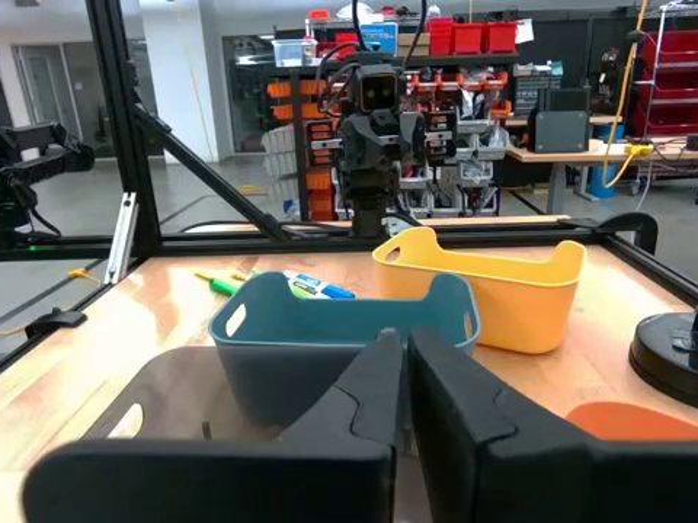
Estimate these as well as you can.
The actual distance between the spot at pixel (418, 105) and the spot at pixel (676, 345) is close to 199 cm.
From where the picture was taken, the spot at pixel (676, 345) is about 39 cm away.
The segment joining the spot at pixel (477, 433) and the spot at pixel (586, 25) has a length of 533 cm.
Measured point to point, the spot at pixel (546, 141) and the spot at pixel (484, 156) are 31 cm apart.
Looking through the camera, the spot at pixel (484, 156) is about 218 cm away.
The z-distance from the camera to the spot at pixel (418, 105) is 220 cm.
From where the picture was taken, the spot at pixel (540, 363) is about 42 cm away.
